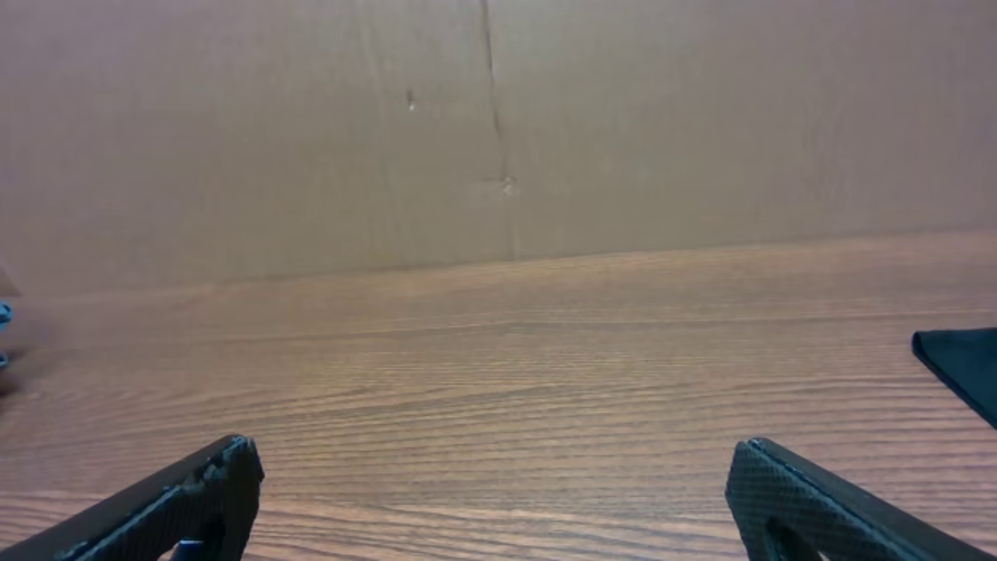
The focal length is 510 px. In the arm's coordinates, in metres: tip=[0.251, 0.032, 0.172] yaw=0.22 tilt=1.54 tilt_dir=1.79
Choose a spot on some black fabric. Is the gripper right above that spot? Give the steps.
Black fabric: at (957, 352)
Spot straight below the gripper: below the image
Gap right in the image ≈ 0.311 m
Gap up in the image ≈ 0.235 m
Image right, in the arm's axes = (cos(yaw), sin(yaw)) = (cos(0.22), sin(0.22)) = (0.976, 0.218)
Image up, in the arm's axes = (-sin(yaw), cos(yaw)) = (-0.218, 0.976)
Move = gap right * image right + gap up * image up = 0.311 * (0.976, 0.218) + 0.235 * (-0.218, 0.976) = (0.252, 0.297) m
Goal = tip + move = (0.251, 0.032) + (0.252, 0.297) = (0.503, 0.329) m
Distance to move = sqrt(0.252^2 + 0.297^2) = 0.390 m
Lined up (within 0.02 m)? 0.390 >= 0.02, so no
